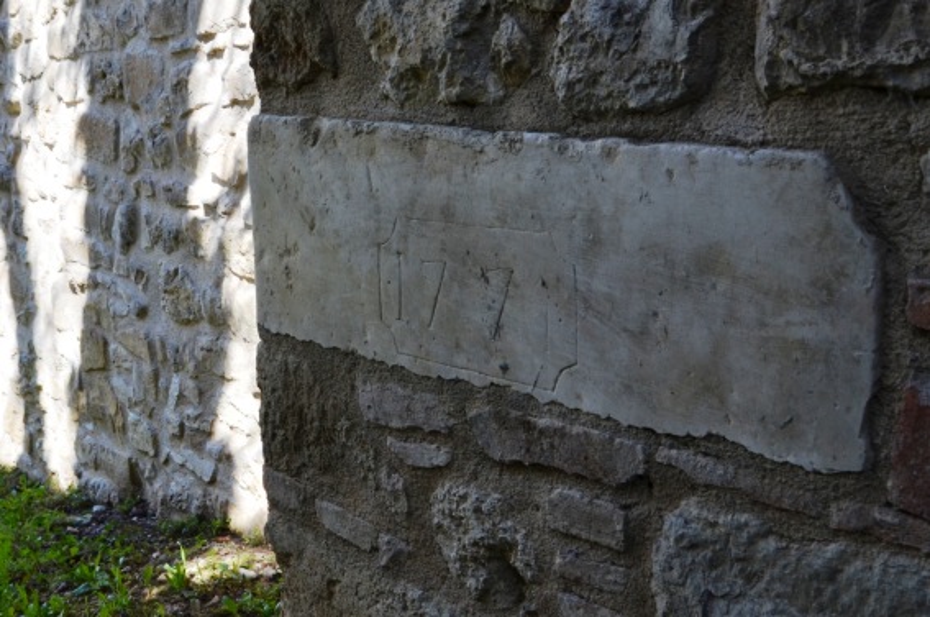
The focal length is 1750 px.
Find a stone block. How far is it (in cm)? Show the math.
Position in the image: (579, 274)
Edge pixels: (255, 205), (875, 333)
Span in the image = sqrt((875 - 255)**2 + (333 - 205)**2) = 633 px
Actual span ~ 65.0 cm
Distance = focal length * actual span / span in the image = 1750 * 65.0 / 633 = 179.7 cm
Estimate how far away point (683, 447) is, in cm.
174.7
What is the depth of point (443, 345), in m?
1.98
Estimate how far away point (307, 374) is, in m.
2.21
